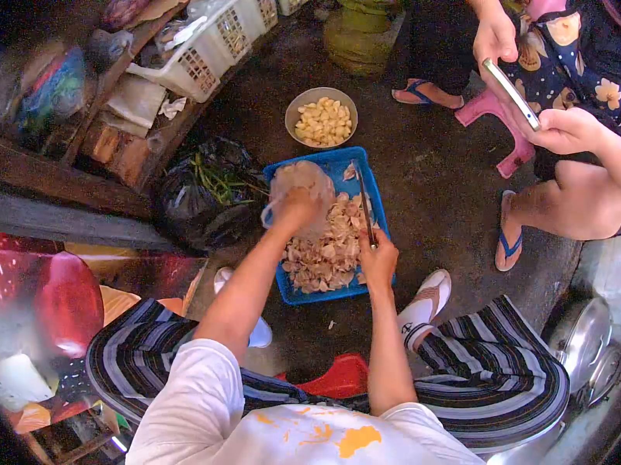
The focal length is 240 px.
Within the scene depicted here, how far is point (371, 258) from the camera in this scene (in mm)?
417

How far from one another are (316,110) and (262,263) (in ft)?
1.548

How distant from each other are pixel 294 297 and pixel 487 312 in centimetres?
45.0

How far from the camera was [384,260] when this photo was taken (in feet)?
1.327

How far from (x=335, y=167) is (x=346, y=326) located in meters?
0.420

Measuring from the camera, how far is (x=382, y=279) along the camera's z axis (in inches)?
15.54

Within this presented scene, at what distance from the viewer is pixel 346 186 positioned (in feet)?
2.039

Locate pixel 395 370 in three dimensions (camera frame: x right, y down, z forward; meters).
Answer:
(0.130, 0.218, 0.312)

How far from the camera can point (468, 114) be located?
57.7cm

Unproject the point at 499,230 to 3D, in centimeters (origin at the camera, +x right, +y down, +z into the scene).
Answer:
(56.4, -0.2, 55.3)

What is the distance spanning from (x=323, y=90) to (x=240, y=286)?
0.558 metres

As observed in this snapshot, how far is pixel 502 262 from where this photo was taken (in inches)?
21.30

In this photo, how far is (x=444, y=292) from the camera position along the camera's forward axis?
54.8cm

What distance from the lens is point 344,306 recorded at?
60.9 centimetres

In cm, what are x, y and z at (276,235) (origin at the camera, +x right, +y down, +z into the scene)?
(-5.2, 0.5, 37.2)

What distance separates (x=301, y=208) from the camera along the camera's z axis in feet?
1.389
